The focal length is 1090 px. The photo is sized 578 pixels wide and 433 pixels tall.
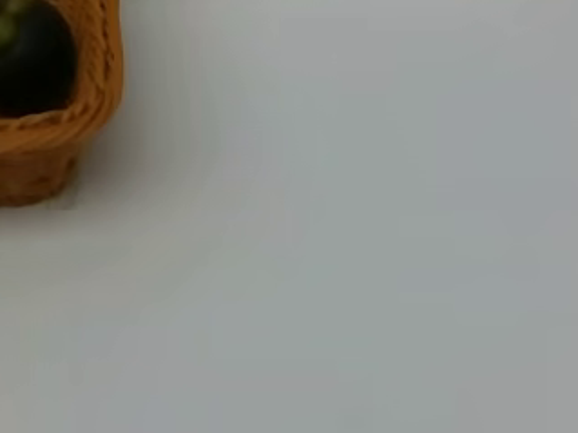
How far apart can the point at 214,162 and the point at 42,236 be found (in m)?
0.099

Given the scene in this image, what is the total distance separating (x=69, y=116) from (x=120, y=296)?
0.279 feet

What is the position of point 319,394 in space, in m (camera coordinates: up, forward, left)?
(-0.075, 0.459, -0.013)

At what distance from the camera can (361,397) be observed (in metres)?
0.458

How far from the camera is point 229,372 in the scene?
0.467m

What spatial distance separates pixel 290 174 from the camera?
56.2 centimetres

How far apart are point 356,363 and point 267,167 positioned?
5.33 inches

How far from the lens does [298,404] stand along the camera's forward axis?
45.5cm

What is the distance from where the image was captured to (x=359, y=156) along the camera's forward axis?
57.3 cm

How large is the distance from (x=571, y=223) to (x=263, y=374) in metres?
0.175

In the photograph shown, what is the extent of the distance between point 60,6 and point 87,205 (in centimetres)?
13.4

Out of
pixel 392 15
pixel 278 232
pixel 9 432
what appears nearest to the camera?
pixel 9 432

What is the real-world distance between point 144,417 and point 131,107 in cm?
21.1

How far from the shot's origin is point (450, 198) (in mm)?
550

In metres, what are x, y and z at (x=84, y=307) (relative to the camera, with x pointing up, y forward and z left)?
(-0.041, 0.493, 0.093)

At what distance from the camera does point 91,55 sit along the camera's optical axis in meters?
0.543

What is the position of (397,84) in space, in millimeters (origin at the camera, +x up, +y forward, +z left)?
(73, 618, -60)

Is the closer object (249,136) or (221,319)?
(221,319)

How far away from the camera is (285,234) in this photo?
1.740 ft

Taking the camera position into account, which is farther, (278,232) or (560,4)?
(560,4)

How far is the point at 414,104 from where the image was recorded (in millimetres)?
606

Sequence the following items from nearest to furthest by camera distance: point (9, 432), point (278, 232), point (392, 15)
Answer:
1. point (9, 432)
2. point (278, 232)
3. point (392, 15)

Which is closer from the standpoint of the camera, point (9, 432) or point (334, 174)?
point (9, 432)
